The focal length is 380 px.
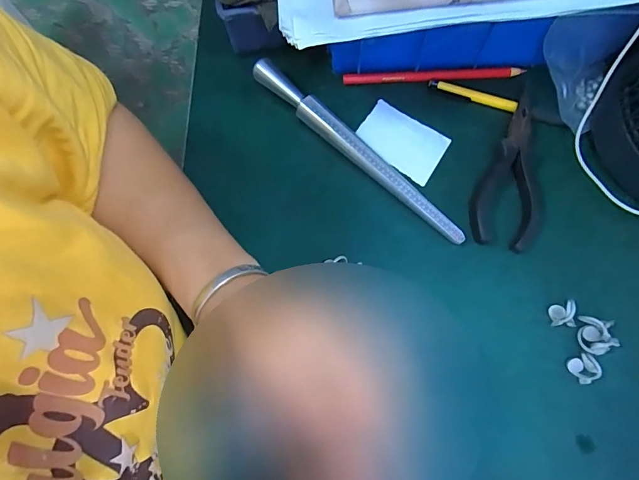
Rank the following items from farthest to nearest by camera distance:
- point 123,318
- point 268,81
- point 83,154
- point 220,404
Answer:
1. point 268,81
2. point 220,404
3. point 83,154
4. point 123,318

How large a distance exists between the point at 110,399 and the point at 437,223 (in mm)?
254

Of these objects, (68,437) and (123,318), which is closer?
(68,437)

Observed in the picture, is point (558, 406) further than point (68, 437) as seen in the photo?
Yes

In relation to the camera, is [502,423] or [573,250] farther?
[573,250]

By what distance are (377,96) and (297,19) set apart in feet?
0.372

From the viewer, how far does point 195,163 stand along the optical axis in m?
0.344

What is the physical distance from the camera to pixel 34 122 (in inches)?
6.84

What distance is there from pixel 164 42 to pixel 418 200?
134.9 cm

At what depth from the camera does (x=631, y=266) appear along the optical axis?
1.027 ft

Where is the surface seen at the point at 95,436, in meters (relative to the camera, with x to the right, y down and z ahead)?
(-0.101, 0.088, 0.171)

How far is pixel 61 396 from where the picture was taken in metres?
0.161

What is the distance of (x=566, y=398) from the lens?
28.6 centimetres

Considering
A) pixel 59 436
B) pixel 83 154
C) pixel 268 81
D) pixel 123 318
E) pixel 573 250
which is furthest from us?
pixel 268 81

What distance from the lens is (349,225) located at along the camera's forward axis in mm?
320

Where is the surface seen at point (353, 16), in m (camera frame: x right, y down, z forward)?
(0.025, -0.160, 0.273)

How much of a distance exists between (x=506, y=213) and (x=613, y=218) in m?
0.092

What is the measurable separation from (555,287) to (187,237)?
28.5 cm

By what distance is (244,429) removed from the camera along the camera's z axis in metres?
0.266

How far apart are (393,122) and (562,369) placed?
0.803 feet

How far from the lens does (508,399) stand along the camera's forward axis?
0.287 metres

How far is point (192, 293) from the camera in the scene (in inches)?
8.77

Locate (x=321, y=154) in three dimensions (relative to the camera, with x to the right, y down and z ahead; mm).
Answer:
(2, -77, 343)
